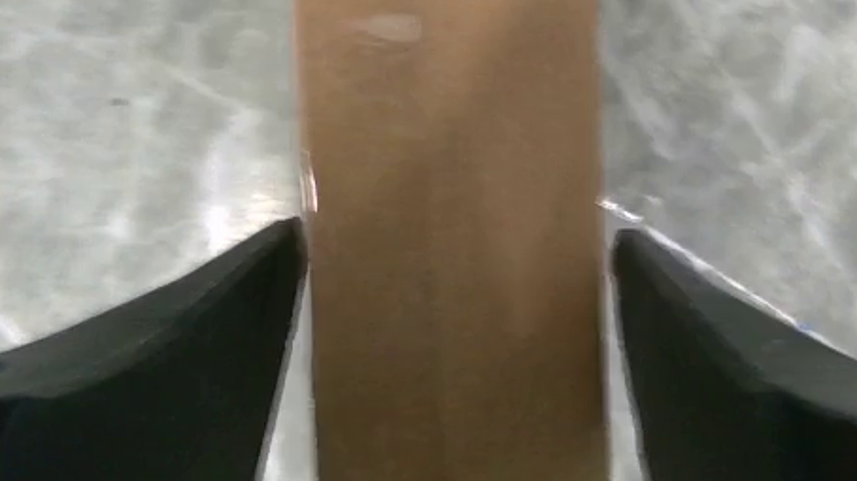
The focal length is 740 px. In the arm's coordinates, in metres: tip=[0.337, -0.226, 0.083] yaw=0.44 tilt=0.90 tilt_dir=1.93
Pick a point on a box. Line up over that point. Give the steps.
Box: at (448, 132)
Going straight down, the gripper lands at: (457, 243)
Error right in the picture ≈ -0.004 m
Error up in the picture ≈ 0.020 m
Picture right, in the arm's axes = (cos(yaw), sin(yaw)) = (cos(0.44), sin(0.44)) = (0.905, 0.426)
Picture up, in the arm's axes = (-sin(yaw), cos(yaw)) = (-0.426, 0.905)
Move = error right × picture right + error up × picture up = -0.004 × (0.905, 0.426) + 0.020 × (-0.426, 0.905) = (-0.012, 0.016) m
New position = tip + move = (0.337, -0.226) + (-0.012, 0.016) = (0.325, -0.210) m
Length of the move = √((-0.012)² + 0.016²) = 0.02000 m
Lined up already (within 0.02 m)? 0.02000 ≥ 0.02, so no
